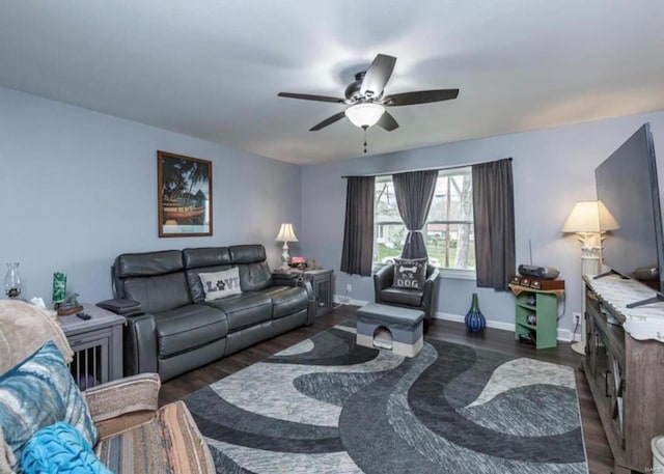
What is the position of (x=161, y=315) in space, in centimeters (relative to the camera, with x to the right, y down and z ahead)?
(-151, 70, 280)

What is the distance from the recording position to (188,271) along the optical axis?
3561mm

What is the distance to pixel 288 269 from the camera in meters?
4.61

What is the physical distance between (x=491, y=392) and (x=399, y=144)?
304 centimetres

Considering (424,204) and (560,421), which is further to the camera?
(424,204)

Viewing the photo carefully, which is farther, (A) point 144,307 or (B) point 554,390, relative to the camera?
(A) point 144,307

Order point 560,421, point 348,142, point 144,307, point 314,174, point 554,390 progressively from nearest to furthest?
1. point 560,421
2. point 554,390
3. point 144,307
4. point 348,142
5. point 314,174

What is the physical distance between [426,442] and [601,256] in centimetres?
252

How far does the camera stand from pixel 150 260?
324cm

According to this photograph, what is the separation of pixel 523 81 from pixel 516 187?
1.66 m

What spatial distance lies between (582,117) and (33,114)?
201 inches

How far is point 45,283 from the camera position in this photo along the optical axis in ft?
8.96

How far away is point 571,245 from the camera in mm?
3520

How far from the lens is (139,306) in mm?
2672

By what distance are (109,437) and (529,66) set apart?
10.6 ft

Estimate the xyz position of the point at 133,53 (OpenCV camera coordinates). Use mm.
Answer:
(-1280, -1183, 2041)

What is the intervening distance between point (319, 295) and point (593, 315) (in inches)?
117

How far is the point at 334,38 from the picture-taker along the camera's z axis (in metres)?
1.88

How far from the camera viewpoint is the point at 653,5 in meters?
1.62

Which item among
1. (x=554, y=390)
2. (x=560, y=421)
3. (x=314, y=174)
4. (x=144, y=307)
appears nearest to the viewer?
(x=560, y=421)

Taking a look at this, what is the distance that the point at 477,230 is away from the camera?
13.1ft

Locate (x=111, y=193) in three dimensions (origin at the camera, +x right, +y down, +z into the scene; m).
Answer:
(-2.21, -0.44, 3.17)

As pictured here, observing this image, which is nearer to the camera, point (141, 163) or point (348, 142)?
point (141, 163)
